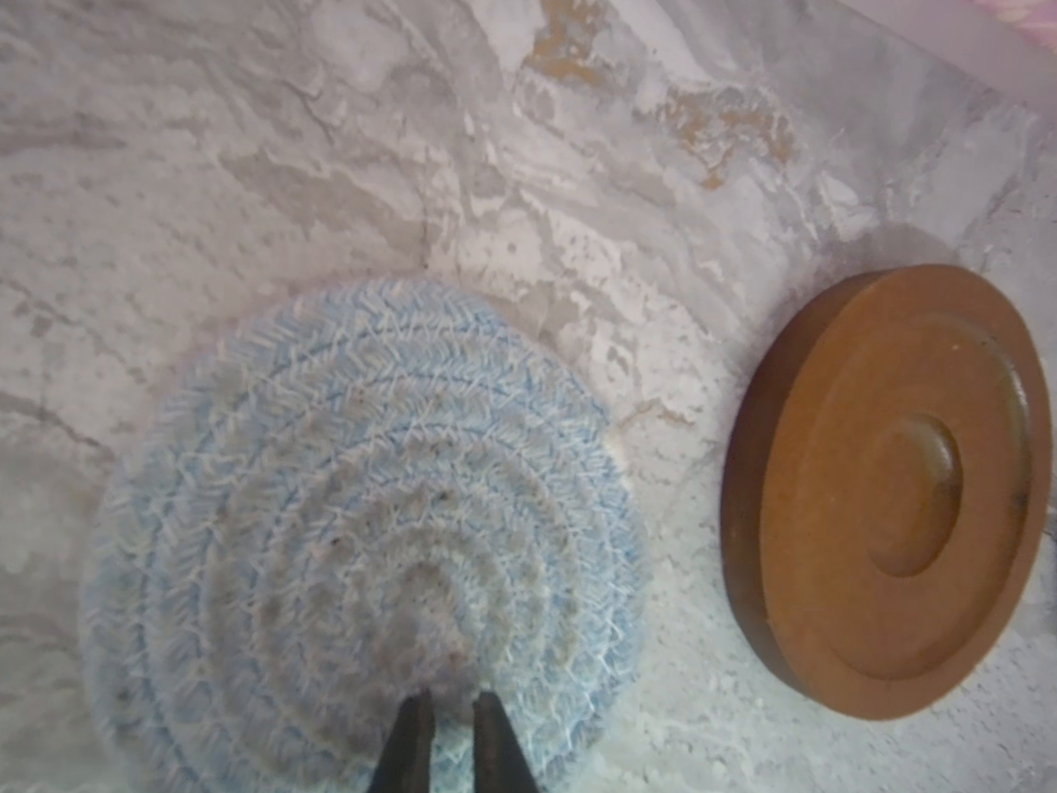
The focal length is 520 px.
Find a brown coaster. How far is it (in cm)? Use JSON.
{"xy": [890, 444], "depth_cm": 13.3}
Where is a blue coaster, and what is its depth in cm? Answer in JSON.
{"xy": [369, 531], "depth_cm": 9.3}
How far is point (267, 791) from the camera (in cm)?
9.2
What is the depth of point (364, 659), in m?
0.095
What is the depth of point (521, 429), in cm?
10.1
